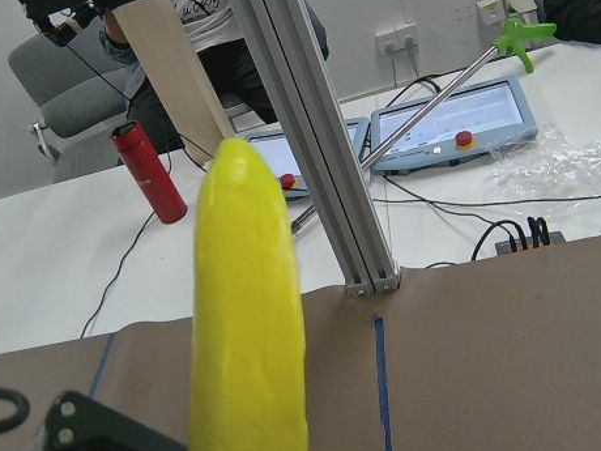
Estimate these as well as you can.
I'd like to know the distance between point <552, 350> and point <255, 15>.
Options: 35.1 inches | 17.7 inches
17.7 inches
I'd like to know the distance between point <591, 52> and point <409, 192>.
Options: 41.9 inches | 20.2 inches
20.2 inches
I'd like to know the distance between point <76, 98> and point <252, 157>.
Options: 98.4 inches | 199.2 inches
98.4 inches
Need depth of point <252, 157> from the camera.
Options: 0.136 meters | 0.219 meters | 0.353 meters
0.219 meters
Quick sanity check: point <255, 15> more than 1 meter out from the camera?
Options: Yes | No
No
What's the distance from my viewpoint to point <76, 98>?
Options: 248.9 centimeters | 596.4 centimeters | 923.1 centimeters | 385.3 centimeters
248.9 centimeters
